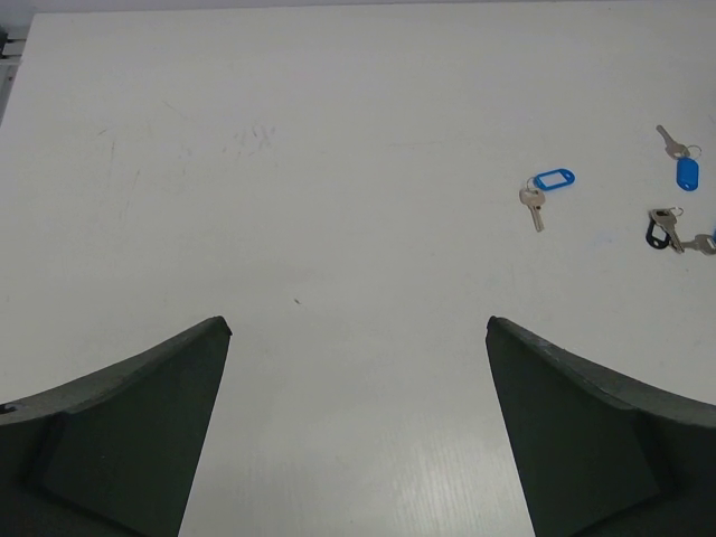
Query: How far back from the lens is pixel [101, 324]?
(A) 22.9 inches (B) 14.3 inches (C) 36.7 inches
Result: (B)
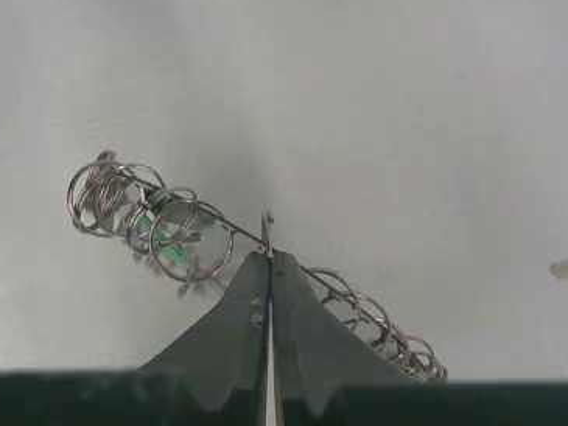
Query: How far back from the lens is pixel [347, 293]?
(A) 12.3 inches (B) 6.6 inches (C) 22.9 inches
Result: (A)
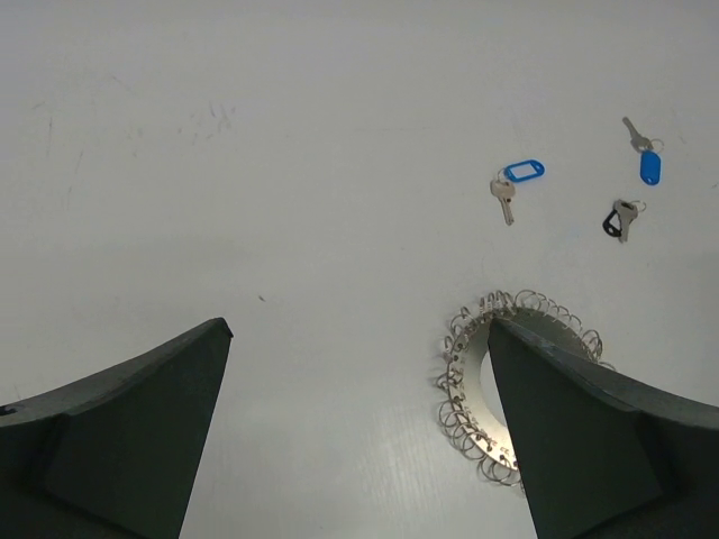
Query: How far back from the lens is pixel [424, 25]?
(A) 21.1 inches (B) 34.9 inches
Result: (A)
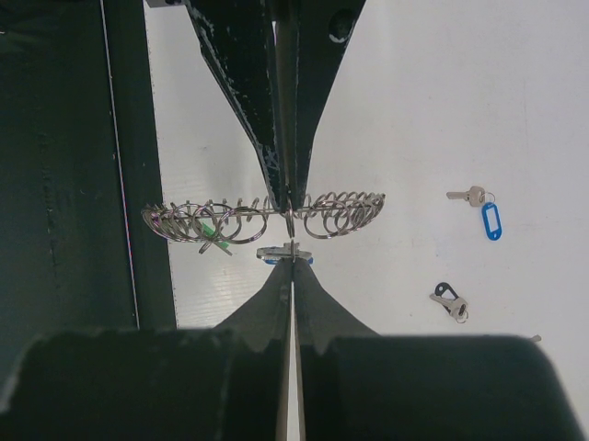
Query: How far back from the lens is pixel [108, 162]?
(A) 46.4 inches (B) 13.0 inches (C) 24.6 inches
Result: (B)
